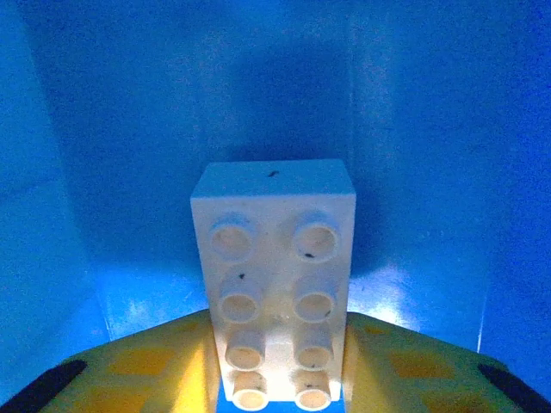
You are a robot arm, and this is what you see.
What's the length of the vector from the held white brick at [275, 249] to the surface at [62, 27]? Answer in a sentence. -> That's roughly 7.6 centimeters.
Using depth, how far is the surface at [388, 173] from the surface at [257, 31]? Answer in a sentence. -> It comes to 5.0 centimeters.
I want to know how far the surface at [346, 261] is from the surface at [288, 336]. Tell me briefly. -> Somewhere around 2.5 centimeters.
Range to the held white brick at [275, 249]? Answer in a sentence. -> It's 7.4 centimeters away.
